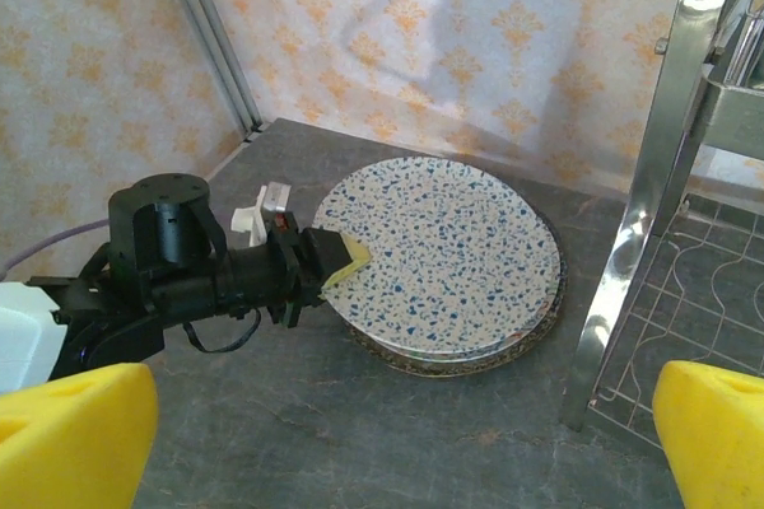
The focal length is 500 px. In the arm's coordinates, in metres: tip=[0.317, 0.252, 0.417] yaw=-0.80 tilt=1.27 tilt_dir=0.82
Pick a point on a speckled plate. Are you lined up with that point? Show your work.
Speckled plate: at (465, 274)
Going straight down, the gripper lands: below the picture
Gap right in the picture ~ 0.014 m
Gap up in the picture ~ 0.277 m
Picture right, in the arm's axes = (cos(yaw), sin(yaw)) = (cos(-0.80), sin(-0.80)) = (0.697, -0.717)
Picture up, in the arm's axes = (-sin(yaw), cos(yaw)) = (0.717, 0.697)
Move = gap right * picture right + gap up * picture up = 0.014 * (0.697, -0.717) + 0.277 * (0.717, 0.697) = (0.208, 0.183) m
New position = tip + move = (0.317, 0.252) + (0.208, 0.183) = (0.525, 0.435) m
Distance to move = sqrt(0.208**2 + 0.183**2) = 0.277 m
Lined up (within 0.02 m)? 0.277 >= 0.02, so no
